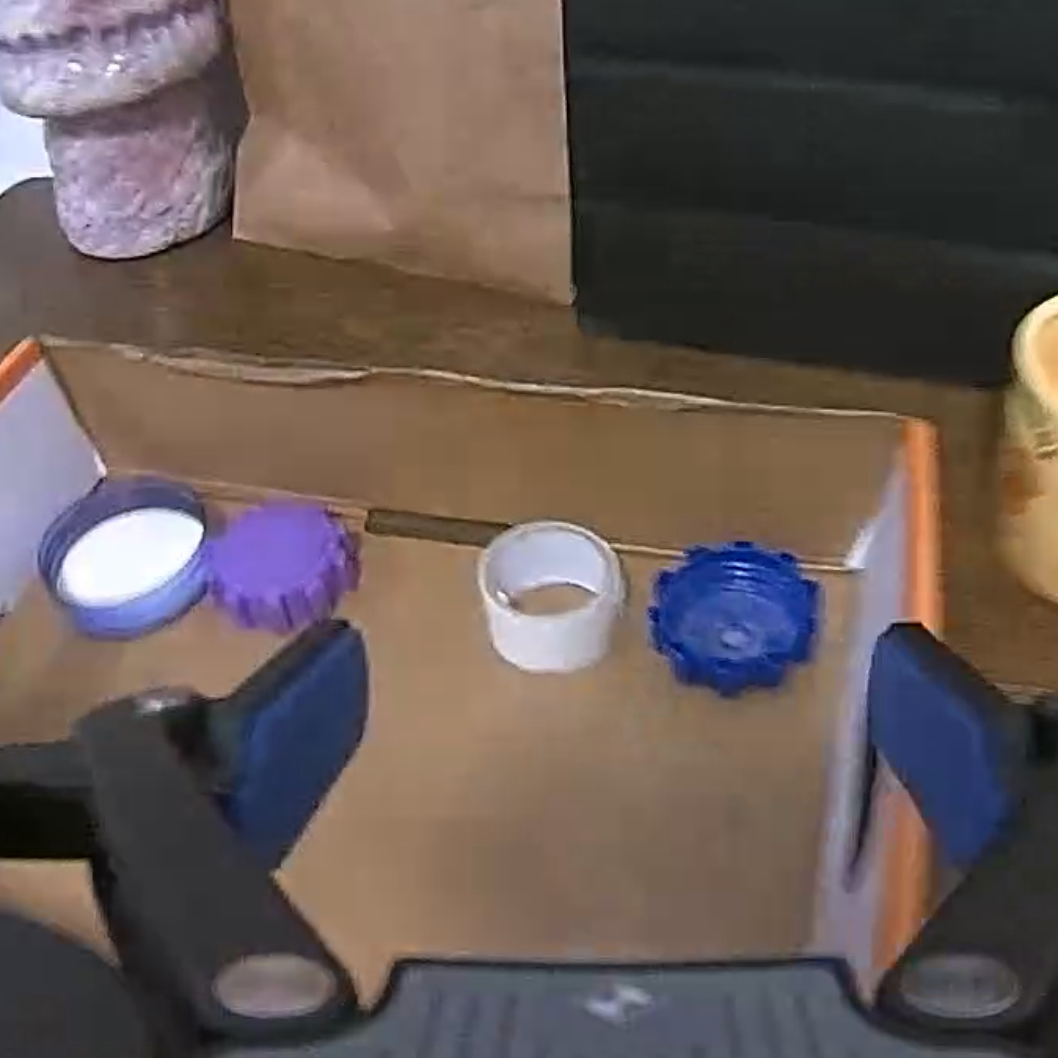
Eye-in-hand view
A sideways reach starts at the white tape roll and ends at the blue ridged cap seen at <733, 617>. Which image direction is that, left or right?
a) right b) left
a)
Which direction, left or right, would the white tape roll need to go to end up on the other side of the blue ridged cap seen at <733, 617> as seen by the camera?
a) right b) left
a)
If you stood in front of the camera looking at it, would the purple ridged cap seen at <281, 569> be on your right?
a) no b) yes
b)
